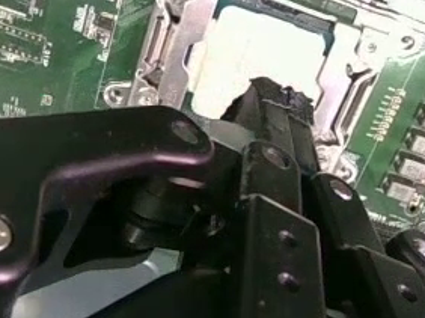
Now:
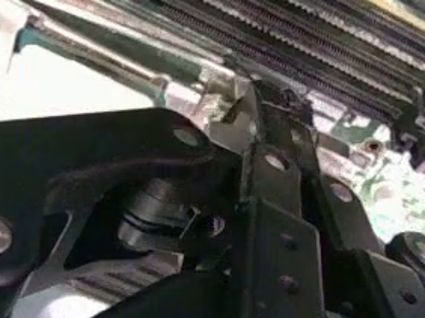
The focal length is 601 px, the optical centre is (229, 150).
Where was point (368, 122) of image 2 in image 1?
out of view
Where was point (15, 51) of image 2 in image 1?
[214, 17]
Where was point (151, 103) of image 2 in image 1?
[322, 43]
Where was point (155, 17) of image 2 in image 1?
out of view
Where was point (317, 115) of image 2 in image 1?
out of view
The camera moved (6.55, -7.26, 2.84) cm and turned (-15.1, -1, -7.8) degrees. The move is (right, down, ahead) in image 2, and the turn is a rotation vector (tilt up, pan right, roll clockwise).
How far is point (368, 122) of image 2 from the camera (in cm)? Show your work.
In image 1: out of view, so can't triangulate
Depth by eye ≈ 16.4 cm
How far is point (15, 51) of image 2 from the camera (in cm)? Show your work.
In image 1: (214, 17)
Lens distortion: small
Without the rotation = (214, 17) rotated by (15.1, 1, 7.8) degrees = (255, -164)
Disparity in x = 255 - 15 = 240 px
Pixels from centre = 255 - 229 = 26 px
Depth = (focal length · move right - pixels from centre · move ahead) / disparity = (601 · 6.55 - 26 · 2.84) / 240 = (3936.55 - 73.84) / 240 = 3862.71 / 240 = 16.1 cm
